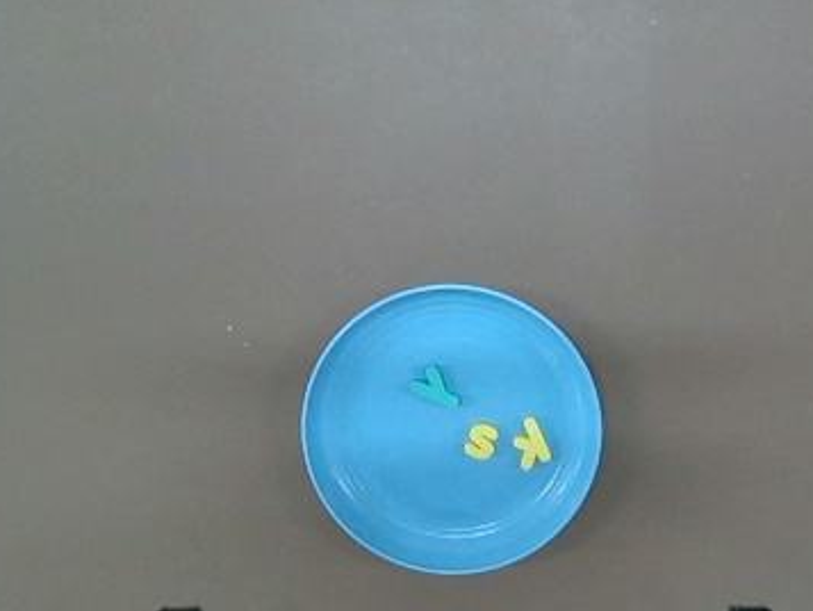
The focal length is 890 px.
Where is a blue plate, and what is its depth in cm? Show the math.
Location: (454, 418)
Opposite edges: (304, 429), (600, 429)
Span in pixels = 600 − 304 = 296 px
Actual span ≈ 19.6 cm
Depth = focal length × actual span ÷ span in pixels = 890 × 19.6 ÷ 296 = 58.9 cm
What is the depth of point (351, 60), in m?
0.571
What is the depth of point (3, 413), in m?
0.603
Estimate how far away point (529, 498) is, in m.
0.607
